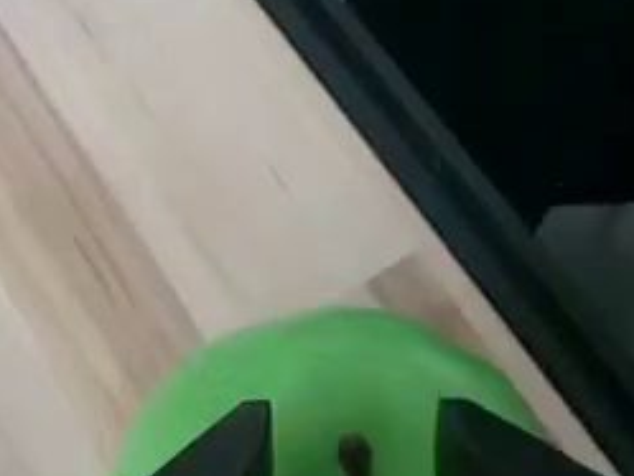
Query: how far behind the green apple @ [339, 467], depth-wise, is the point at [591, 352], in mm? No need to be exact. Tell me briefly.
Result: 82 mm more distance.
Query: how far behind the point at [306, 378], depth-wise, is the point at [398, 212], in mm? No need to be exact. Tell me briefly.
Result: 87 mm more distance.
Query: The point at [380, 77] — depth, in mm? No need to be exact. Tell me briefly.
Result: The depth is 228 mm.
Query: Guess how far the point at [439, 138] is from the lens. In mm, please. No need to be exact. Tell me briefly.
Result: The depth is 222 mm.
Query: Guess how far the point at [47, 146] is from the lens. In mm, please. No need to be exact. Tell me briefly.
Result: Roughly 214 mm from the viewpoint.
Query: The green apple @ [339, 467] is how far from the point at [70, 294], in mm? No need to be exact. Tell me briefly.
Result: It's about 103 mm.
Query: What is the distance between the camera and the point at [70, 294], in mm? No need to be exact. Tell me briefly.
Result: Somewhere near 198 mm.
